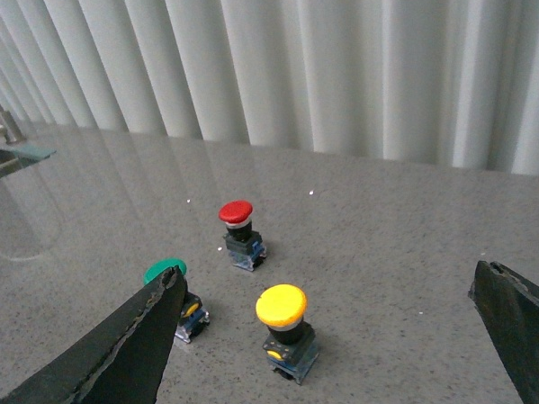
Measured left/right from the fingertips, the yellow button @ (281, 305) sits 1.4 cm to the left.
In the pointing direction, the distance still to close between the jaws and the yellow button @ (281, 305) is 11.9 cm.
